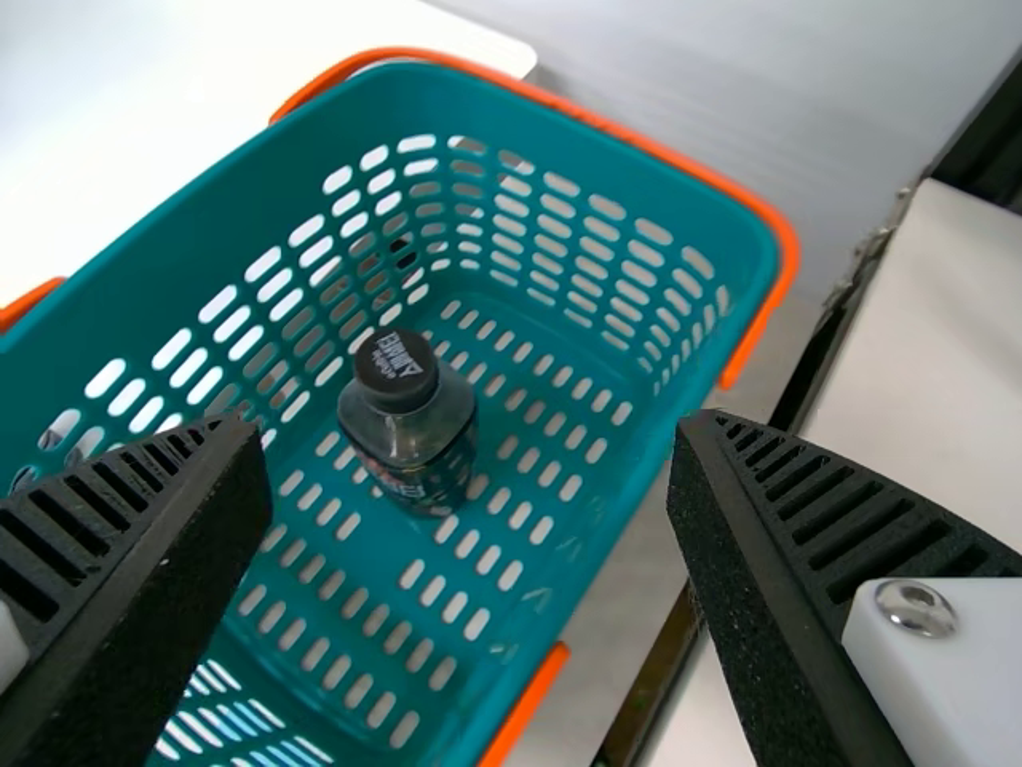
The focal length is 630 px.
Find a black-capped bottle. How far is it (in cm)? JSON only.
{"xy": [412, 429], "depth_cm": 31.2}
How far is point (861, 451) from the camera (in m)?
0.31
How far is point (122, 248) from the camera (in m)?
0.28
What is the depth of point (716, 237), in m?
0.34
